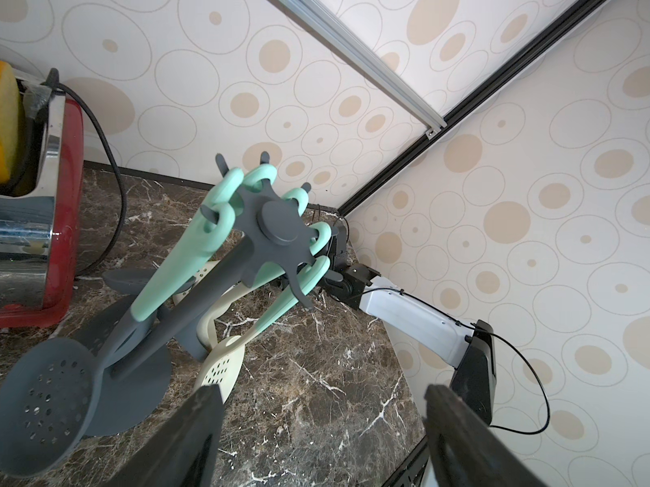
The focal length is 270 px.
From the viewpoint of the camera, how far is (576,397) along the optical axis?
2.055 ft

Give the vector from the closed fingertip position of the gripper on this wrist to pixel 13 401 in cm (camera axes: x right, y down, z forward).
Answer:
(-28.0, 8.3, 14.7)

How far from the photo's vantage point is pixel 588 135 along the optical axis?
62.3 centimetres

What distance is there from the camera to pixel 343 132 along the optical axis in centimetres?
72.9

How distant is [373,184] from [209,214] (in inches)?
35.35

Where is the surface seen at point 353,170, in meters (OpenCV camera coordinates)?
(0.092, -0.224, 0.896)

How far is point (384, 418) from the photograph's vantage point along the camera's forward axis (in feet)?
2.294

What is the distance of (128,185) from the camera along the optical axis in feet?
1.754

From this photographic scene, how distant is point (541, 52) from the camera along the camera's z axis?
67.3cm

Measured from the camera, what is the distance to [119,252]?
46.9 centimetres

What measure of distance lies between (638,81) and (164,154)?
3.318 feet

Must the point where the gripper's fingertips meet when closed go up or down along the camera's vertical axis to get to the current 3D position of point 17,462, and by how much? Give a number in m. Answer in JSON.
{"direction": "down", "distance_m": 0.121}

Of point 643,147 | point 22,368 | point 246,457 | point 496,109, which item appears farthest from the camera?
point 496,109

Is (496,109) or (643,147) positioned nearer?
(643,147)

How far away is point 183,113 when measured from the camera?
529 millimetres

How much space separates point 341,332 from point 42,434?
0.587m

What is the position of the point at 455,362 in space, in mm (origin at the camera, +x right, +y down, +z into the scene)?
(194, 167, 409)

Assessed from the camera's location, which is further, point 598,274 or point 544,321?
point 544,321

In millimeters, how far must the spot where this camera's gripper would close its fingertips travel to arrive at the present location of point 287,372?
528

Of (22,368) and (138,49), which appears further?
(138,49)

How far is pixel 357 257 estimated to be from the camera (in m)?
1.045

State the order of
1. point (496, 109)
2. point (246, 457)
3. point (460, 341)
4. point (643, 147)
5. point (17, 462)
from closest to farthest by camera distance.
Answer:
point (17, 462) → point (460, 341) → point (246, 457) → point (643, 147) → point (496, 109)

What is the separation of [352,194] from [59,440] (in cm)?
92.2

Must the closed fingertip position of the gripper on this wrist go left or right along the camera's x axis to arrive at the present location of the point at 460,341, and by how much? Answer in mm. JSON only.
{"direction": "right", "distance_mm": 201}

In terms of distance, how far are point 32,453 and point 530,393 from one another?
2.970 ft

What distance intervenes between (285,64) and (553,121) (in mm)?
647

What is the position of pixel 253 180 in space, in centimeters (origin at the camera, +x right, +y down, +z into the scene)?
(-4.6, -3.8, 17.5)
